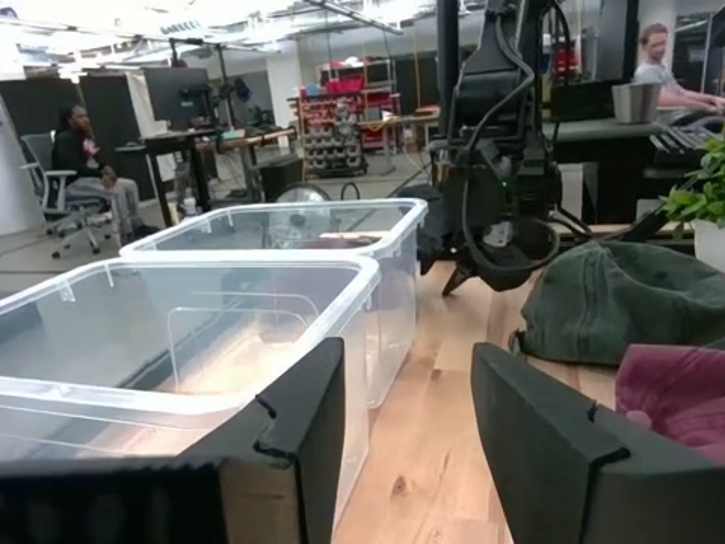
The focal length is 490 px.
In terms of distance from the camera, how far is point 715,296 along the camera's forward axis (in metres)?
0.425

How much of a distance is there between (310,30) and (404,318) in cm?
501.4

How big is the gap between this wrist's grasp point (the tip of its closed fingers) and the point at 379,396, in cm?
31.5

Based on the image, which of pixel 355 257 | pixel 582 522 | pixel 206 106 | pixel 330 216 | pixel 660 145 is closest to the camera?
pixel 582 522

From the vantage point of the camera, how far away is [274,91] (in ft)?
16.454

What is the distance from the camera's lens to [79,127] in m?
3.815

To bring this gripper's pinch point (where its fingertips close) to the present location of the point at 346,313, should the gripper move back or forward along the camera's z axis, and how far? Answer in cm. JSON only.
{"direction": "forward", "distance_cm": 16.5}

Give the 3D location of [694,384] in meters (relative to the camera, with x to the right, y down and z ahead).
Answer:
(0.219, 0.074, 0.316)

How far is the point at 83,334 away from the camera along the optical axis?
0.392 meters

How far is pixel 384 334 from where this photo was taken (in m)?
0.406

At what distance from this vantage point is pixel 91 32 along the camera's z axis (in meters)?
4.693

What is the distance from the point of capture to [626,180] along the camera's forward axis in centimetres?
96.6

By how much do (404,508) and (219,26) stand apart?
535.6 centimetres

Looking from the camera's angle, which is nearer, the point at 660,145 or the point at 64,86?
the point at 660,145

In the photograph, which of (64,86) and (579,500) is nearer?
(579,500)

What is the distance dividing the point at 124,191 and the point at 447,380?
3.932 meters

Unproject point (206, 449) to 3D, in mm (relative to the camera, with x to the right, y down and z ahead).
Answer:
(-20, 22, 62)

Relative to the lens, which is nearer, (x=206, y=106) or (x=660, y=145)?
(x=660, y=145)

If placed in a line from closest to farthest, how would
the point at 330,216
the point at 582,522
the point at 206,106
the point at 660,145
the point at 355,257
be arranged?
the point at 582,522 → the point at 355,257 → the point at 330,216 → the point at 660,145 → the point at 206,106

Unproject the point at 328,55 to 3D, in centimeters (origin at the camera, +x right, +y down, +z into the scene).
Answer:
(-33.6, -215.3, 487.0)

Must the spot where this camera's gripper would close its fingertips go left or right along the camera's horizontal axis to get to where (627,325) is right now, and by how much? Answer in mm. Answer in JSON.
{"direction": "right", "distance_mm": 223}

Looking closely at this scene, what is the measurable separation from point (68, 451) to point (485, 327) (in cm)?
39.9

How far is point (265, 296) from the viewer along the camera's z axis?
0.392 meters

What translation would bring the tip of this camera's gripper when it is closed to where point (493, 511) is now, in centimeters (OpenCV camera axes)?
(7.0, 12.9, 19.1)

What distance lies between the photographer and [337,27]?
15.698 ft

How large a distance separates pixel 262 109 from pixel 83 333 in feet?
16.219
